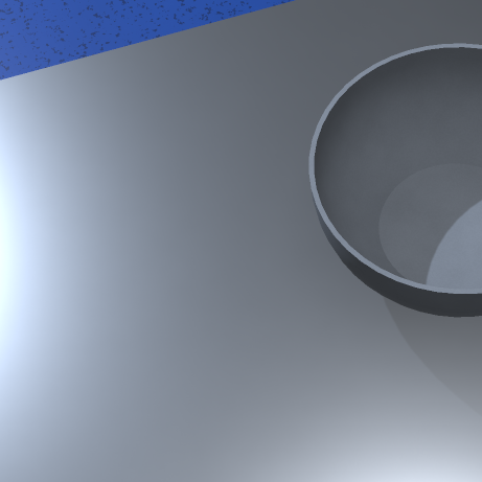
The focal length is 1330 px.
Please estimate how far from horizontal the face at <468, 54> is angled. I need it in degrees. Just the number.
89
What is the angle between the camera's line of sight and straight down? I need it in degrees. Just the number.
32
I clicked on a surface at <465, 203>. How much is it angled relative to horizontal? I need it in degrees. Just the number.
0
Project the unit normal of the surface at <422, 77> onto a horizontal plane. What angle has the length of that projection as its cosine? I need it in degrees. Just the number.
12
